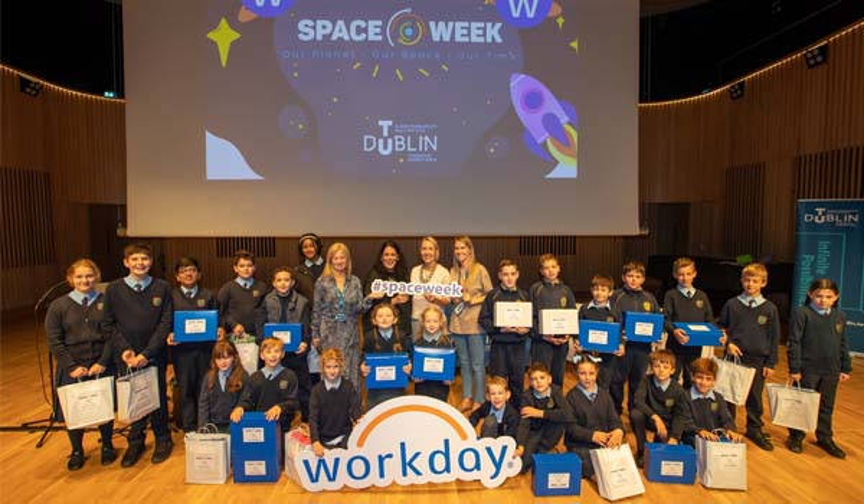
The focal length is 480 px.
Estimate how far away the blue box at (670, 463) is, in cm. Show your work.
Edge pixels: (645, 464), (696, 464)
True size: about 34.4 cm
Apparent size = 696 - 645 = 51 px
Distance from the camera = focal length * true size / apparent size = 480 * 34.4 / 51 = 323.8 cm
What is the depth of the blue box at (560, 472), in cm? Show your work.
Edge pixels: (532, 474), (582, 474)
True size: about 31.5 cm
Apparent size = 582 - 532 = 50 px
Distance from the camera = focal length * true size / apparent size = 480 * 31.5 / 50 = 302.4 cm
